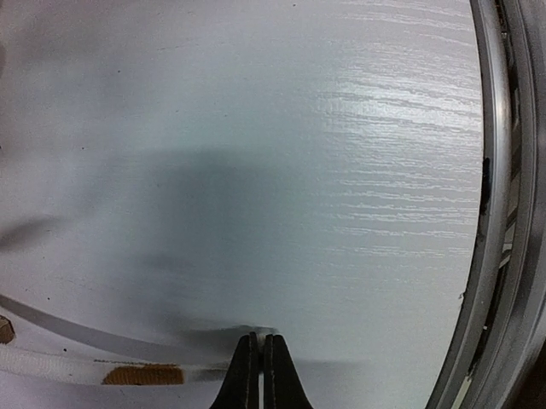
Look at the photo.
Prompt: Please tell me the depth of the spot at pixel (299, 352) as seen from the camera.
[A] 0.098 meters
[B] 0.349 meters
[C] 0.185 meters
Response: [A] 0.098 meters

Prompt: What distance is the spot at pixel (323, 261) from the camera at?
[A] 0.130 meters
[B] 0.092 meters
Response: [B] 0.092 meters

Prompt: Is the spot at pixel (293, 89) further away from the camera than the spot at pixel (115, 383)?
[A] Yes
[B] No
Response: [B] No

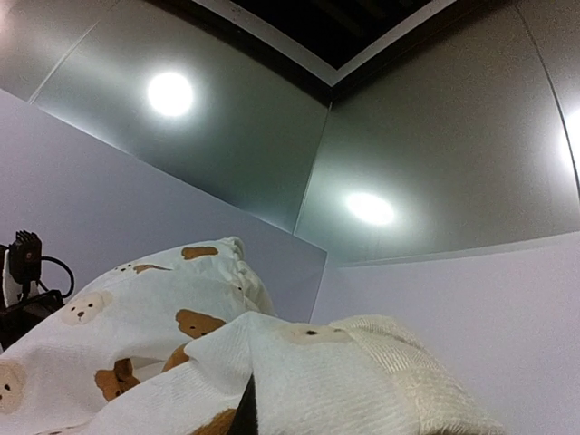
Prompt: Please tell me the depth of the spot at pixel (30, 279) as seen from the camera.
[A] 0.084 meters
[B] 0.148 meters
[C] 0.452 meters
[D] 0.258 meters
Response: [D] 0.258 meters

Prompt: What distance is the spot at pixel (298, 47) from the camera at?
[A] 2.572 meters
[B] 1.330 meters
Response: [B] 1.330 meters

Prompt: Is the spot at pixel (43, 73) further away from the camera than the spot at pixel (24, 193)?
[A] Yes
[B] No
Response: [A] Yes

